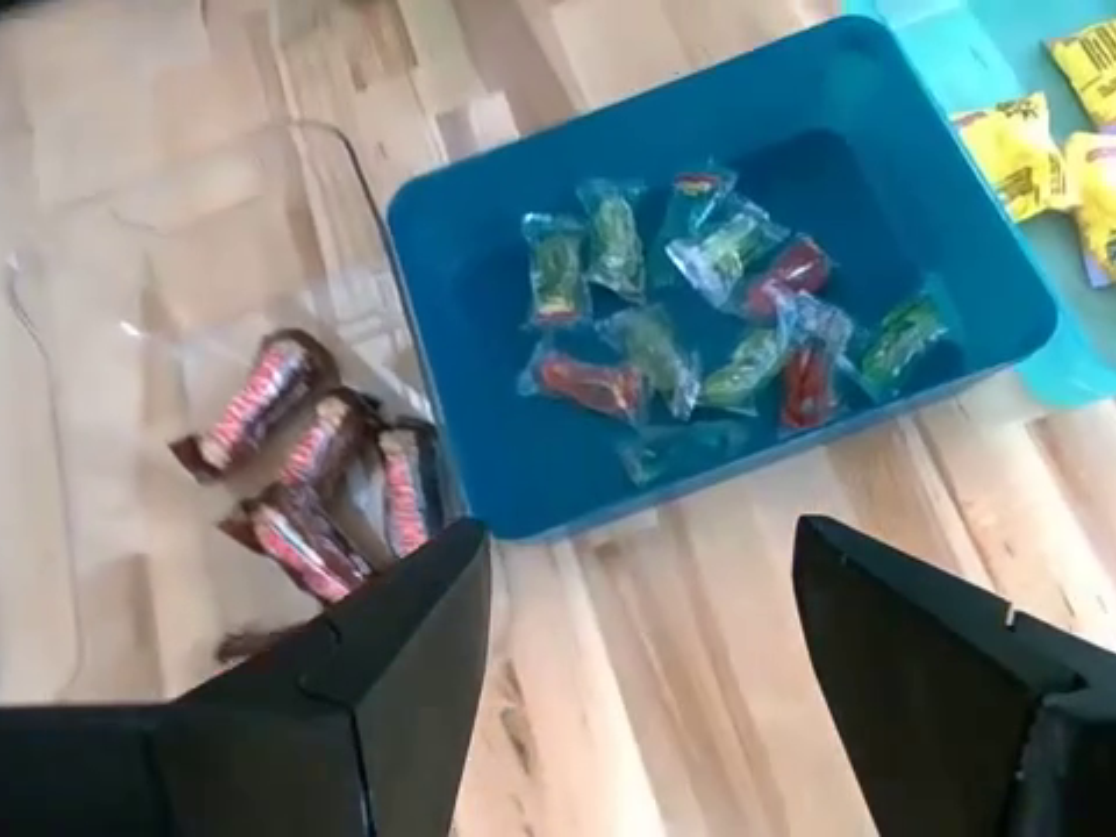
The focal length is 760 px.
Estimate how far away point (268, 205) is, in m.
0.457
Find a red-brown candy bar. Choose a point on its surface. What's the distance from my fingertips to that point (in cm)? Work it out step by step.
Where the fingertips would meet: at (654, 547), depth ~ 10.9 cm
Red-brown candy bar: at (296, 370), depth ~ 39.4 cm
Forward = object depth - fingertip depth = 39.4 - 10.9 = 28.5 cm
Right of the fingertips ~ -16.0 cm
Down from the fingertips ~ -4.4 cm
Straight-line distance = sqrt(forward**2 + right**2 + down**2) = sqrt(28.5**2 + (-16.0)**2 + (-4.4)**2) = 33.0 cm
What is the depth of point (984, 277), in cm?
33.9
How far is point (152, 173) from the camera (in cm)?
47.8
